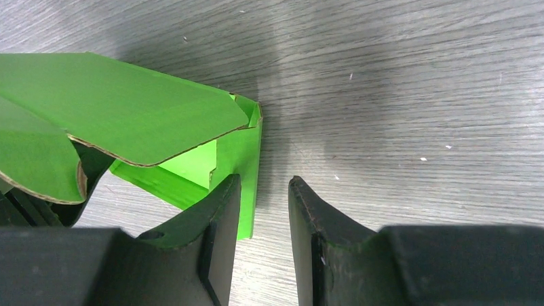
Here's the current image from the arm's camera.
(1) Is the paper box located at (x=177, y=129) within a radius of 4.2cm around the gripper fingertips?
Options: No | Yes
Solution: No
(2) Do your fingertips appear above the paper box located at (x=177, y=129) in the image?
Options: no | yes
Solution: no
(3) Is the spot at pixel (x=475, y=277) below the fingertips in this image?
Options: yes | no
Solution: yes
